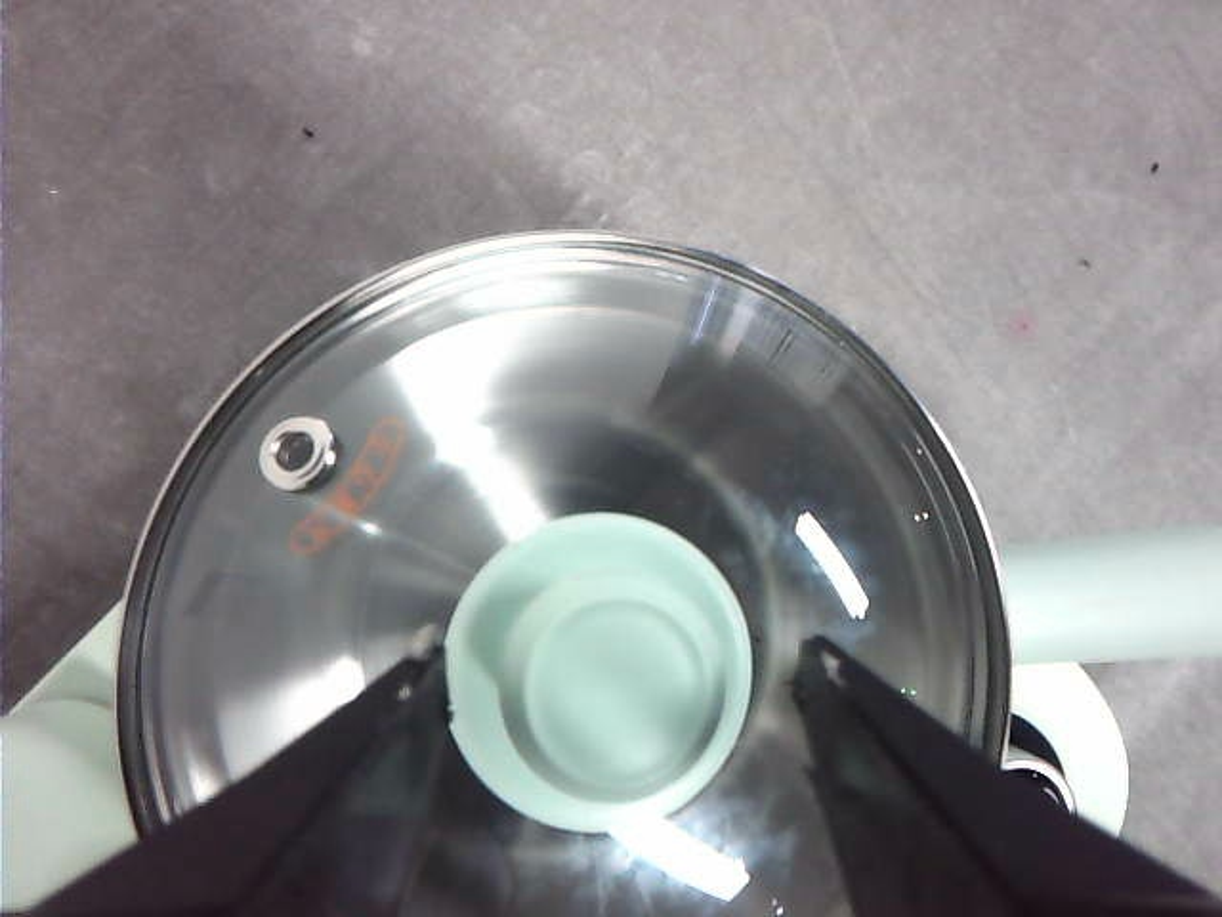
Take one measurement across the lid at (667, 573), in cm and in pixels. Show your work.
Actual size ~ 15.6 cm
Edge pixels: (132, 573), (995, 573)
Size in the image = 995 - 132 = 863 px
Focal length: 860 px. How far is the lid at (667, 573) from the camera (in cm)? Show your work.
Distance = focal length * actual size / size in the image = 860 * 15.6 / 863 = 15.5 cm
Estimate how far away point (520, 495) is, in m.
0.15
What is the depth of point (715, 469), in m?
0.16
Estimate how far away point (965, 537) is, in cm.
16.4
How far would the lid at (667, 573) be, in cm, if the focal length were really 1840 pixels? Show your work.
Distance = focal length * actual size / size in the image = 1840 * 15.6 / 863 = 33.3 cm
